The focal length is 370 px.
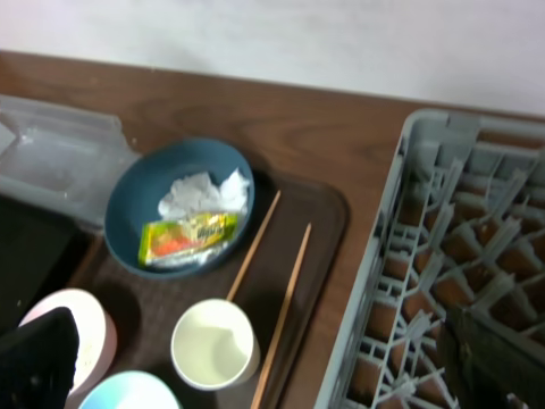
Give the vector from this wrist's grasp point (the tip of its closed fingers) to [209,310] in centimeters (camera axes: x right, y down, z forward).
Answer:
(-5.4, 6.6, 25.0)

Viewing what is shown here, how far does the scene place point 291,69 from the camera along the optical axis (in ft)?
1.88

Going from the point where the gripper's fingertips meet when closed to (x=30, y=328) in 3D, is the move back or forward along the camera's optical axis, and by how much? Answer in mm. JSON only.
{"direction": "back", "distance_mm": 19}

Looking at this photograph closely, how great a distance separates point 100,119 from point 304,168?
289 mm

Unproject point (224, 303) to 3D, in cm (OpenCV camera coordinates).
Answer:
(-4.6, 9.3, 34.4)

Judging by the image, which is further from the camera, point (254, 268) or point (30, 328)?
point (254, 268)

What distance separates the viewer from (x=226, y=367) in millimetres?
326

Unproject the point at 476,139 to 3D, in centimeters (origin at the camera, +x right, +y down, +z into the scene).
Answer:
(21.7, -7.0, 40.4)

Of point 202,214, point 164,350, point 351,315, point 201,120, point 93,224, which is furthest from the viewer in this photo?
point 201,120

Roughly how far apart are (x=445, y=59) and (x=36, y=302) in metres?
0.59

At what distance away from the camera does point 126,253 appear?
0.46 meters

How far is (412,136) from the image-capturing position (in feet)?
1.34

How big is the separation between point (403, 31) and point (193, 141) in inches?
11.82

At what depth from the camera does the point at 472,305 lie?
1.225 ft

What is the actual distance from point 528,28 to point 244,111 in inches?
14.51

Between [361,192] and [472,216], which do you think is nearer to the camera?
[472,216]

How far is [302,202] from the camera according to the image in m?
0.48

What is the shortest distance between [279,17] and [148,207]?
317 mm

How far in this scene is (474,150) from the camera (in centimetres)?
41.7

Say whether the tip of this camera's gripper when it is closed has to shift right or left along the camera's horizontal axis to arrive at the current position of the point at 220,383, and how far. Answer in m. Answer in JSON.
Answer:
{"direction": "left", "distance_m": 0.039}

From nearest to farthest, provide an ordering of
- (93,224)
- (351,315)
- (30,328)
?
(30,328), (351,315), (93,224)

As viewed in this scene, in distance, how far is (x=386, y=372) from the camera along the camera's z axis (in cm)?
35.5

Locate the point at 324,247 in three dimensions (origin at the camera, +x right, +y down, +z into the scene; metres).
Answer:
(0.061, 0.051, 0.445)

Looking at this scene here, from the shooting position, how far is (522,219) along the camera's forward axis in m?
0.41

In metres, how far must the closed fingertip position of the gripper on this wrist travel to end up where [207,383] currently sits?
0.25

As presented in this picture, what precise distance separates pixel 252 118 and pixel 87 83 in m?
0.38
